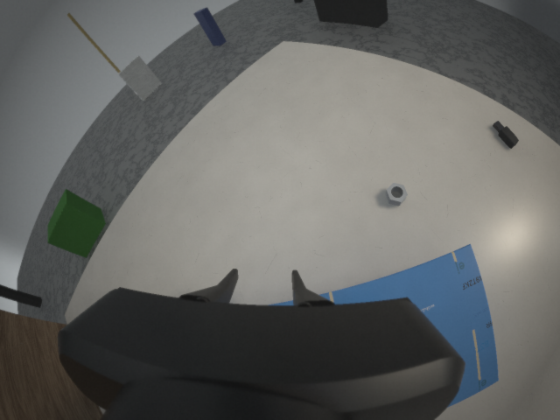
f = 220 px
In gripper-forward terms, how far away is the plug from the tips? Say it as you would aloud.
Four centimetres
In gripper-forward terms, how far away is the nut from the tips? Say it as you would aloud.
Six centimetres
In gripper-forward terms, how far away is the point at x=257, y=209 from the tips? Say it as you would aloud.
Nine centimetres
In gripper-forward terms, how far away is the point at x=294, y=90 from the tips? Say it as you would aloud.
Eighteen centimetres
